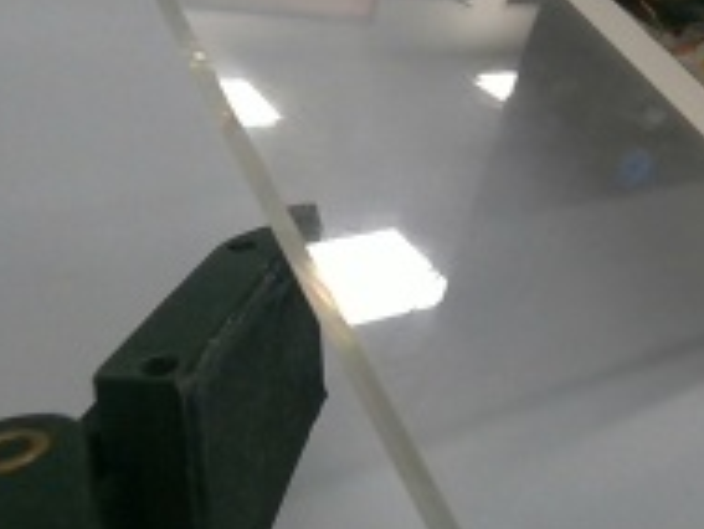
Does the point at 642,1 lie beyond 3 inches of the camera? (Y/N)
Answer: Y
In this picture, how far from the camera is the point at 519,31 (inches)?
Answer: Roughly 5 inches
Which of these two is further from the camera: the point at 150,147, the point at 158,437?
Answer: The point at 150,147
distance the point at 519,31 and the point at 173,61
Use inches.
Answer: Roughly 3 inches
Say the depth of the point at 68,80. Use inches.
Answer: Roughly 6 inches
